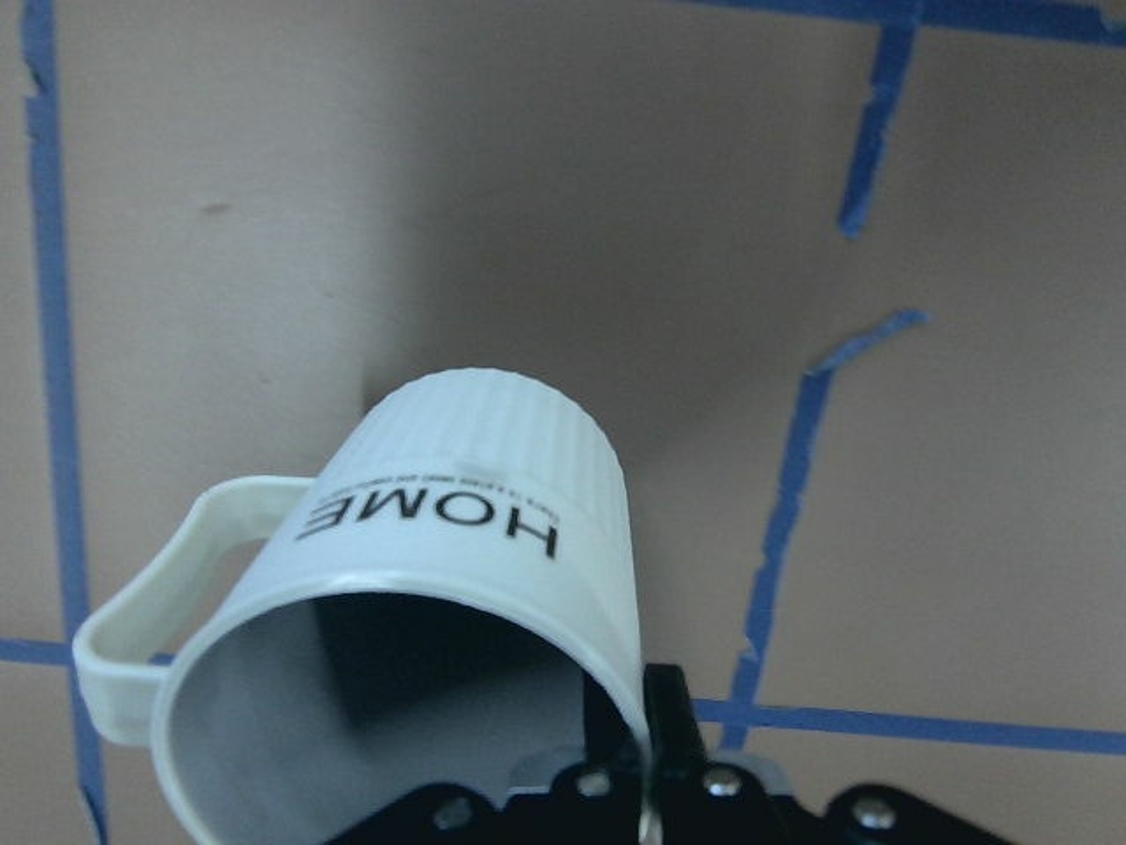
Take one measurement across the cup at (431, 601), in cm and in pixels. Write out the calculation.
Real size ≈ 10.3 cm
Endpoints: (93, 720), (626, 533)
Size in the image = sqrt((626 - 93)^2 + (720 - 533)^2) = 565 px
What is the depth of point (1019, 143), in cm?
23.6
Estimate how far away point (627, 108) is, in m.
0.235
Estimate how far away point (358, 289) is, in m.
0.253
